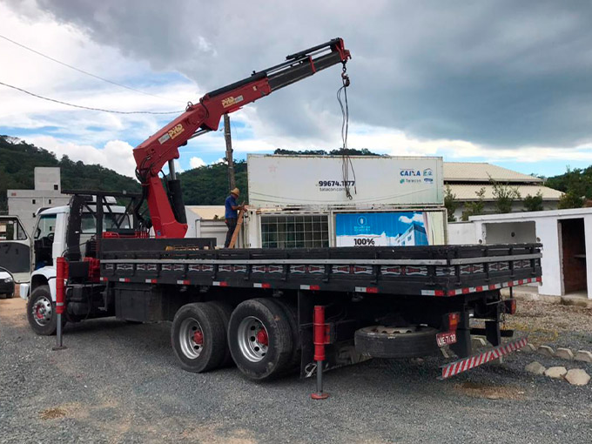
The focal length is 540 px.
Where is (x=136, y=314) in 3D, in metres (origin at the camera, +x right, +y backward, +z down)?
(-2.61, -8.85, 1.52)

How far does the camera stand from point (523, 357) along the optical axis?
25.7ft

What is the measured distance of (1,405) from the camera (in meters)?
6.29

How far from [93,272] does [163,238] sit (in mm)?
1442

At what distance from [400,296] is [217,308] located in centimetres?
288

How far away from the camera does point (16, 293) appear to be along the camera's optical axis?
2023 cm

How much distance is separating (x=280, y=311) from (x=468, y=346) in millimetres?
2286

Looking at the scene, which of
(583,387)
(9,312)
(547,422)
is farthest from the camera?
(9,312)

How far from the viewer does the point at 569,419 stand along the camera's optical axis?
5324mm

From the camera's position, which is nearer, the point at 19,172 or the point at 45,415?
the point at 45,415

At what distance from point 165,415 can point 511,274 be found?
4305 millimetres

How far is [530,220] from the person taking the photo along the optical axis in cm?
1474

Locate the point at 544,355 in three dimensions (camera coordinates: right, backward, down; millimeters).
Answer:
(3697, -7876, 1988)

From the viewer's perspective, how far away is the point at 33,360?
338 inches

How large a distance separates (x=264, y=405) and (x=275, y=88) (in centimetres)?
776

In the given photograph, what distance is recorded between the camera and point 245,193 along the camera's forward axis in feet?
123

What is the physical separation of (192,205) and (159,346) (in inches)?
1609

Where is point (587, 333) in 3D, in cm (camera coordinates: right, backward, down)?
(537, -974, 205)

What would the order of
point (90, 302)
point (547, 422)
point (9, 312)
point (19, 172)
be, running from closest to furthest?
1. point (547, 422)
2. point (90, 302)
3. point (9, 312)
4. point (19, 172)

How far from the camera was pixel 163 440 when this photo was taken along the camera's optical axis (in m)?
5.15

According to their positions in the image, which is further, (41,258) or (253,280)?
(41,258)

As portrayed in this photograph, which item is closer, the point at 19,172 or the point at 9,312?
the point at 9,312

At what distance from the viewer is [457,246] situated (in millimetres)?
5372
